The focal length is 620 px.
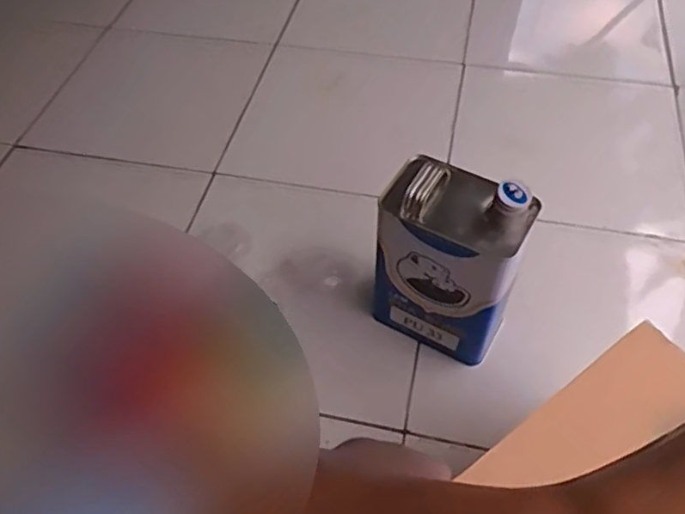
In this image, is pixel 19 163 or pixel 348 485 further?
pixel 19 163

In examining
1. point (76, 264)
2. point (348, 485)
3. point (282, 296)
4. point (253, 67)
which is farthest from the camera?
point (253, 67)

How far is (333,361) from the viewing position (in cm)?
91.4

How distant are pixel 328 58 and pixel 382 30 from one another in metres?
0.231

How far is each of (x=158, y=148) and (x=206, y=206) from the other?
431 mm

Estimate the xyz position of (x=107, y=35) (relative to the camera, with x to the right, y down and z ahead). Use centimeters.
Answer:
(-49.2, -46.4, 129.2)

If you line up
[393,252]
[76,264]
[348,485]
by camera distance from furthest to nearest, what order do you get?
1. [76,264]
2. [393,252]
3. [348,485]

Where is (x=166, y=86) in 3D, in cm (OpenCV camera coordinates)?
(-36.7, -35.5, 128.6)

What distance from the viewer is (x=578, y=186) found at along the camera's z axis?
130.5cm

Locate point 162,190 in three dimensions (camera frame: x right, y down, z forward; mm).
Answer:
(-322, -119, 1106)

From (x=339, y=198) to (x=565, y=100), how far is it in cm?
53.2

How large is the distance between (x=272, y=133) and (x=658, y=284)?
0.728 metres

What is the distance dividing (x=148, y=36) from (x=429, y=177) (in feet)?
2.616

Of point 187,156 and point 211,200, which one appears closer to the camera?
point 211,200

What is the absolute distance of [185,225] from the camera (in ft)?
3.346

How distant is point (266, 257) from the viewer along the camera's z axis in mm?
929

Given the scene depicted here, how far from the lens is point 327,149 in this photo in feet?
4.112

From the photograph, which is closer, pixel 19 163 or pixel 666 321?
pixel 666 321

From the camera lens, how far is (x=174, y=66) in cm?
127.3

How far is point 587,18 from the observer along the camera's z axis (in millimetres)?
1684

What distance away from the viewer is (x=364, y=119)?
3.929 feet

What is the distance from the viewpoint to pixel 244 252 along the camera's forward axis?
0.909 m

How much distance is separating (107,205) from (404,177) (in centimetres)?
65.4
